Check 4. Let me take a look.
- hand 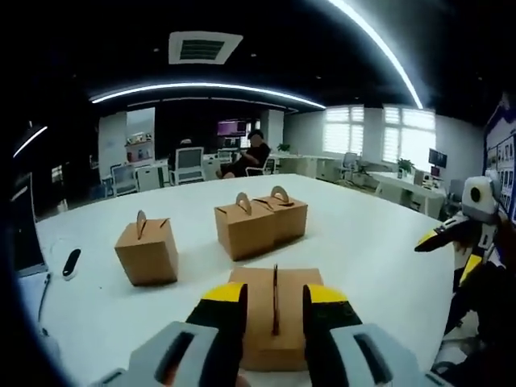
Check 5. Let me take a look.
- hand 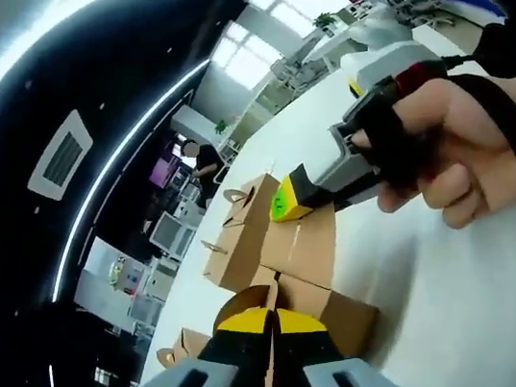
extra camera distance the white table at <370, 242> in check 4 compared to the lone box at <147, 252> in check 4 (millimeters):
174
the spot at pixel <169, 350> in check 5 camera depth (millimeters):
242
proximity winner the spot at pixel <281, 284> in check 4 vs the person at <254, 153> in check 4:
spot at pixel <281, 284> in check 4
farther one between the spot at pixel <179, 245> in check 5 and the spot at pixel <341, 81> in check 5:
spot at pixel <179, 245> in check 5
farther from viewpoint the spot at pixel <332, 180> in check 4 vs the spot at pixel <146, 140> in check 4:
spot at pixel <332, 180> in check 4
